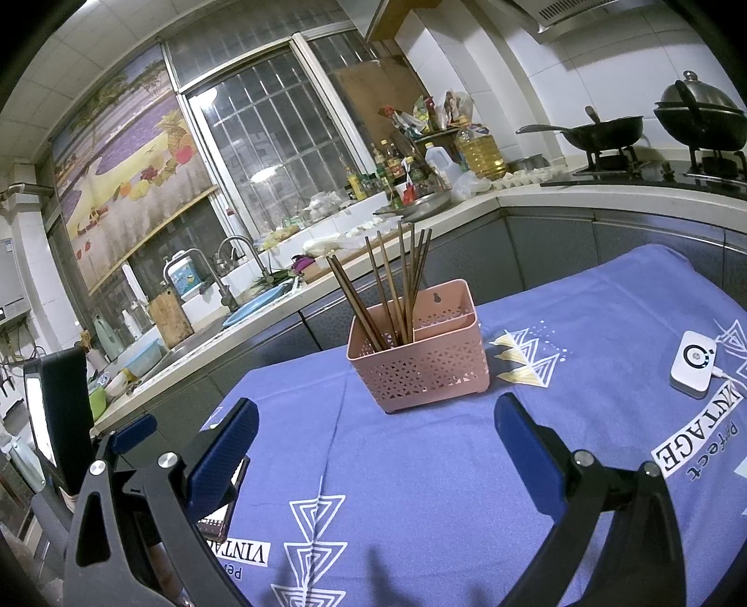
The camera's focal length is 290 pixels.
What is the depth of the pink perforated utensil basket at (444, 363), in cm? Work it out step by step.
Physical size ≈ 15.4 cm
Edges: (351, 364), (480, 333)
Size in the image = sqrt((480 - 351)^2 + (364 - 333)^2) = 133 px
Depth = focal length * physical size / size in the image = 290 * 15.4 / 133 = 33.6 cm
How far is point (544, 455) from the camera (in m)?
0.064
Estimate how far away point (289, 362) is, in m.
0.676
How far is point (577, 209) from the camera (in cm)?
55.9
